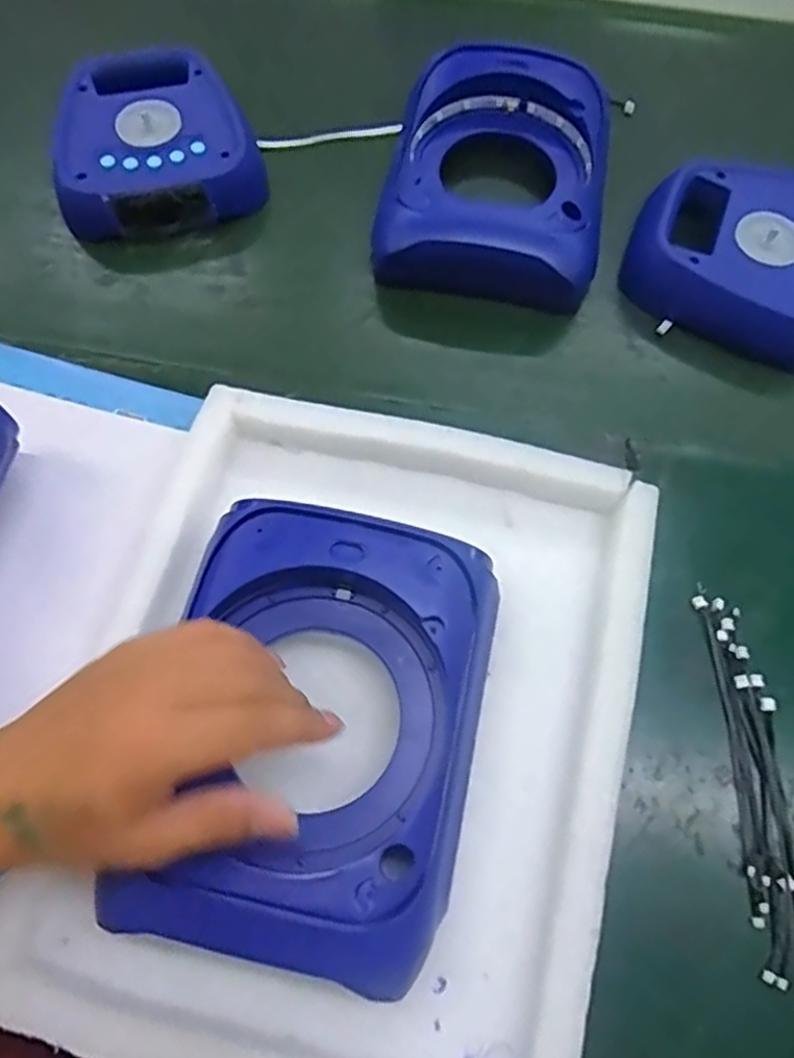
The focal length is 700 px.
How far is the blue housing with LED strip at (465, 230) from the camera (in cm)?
56.6
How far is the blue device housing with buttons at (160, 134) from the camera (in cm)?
58.0
